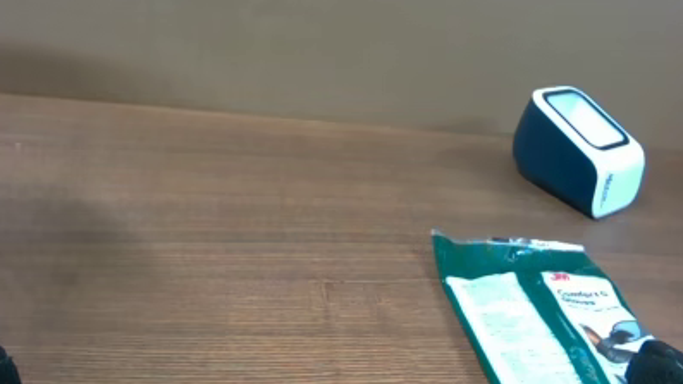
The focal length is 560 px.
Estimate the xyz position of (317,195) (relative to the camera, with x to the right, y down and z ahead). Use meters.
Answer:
(-0.021, 0.003, 0.489)

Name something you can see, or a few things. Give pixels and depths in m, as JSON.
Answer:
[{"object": "package", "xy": [542, 333], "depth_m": 0.361}]

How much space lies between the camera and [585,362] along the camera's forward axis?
1.126 feet

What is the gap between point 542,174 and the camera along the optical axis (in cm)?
56.8

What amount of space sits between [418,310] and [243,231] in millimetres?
144

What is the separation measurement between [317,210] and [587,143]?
0.265 m

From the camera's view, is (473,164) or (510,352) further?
(473,164)

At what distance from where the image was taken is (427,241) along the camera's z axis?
1.492 ft

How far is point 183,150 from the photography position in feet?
1.715

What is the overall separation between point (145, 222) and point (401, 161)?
26.9 centimetres

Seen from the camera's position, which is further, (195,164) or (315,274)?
(195,164)

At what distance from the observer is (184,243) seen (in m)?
0.403

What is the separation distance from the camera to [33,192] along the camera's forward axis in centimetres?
42.7

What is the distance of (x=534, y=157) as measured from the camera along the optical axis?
0.571 meters

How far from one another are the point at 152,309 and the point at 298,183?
7.62 inches

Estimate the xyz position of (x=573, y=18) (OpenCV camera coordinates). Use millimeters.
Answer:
(257, -193, 614)

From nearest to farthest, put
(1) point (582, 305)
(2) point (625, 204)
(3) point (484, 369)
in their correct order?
(3) point (484, 369) < (1) point (582, 305) < (2) point (625, 204)

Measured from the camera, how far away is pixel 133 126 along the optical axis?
548mm
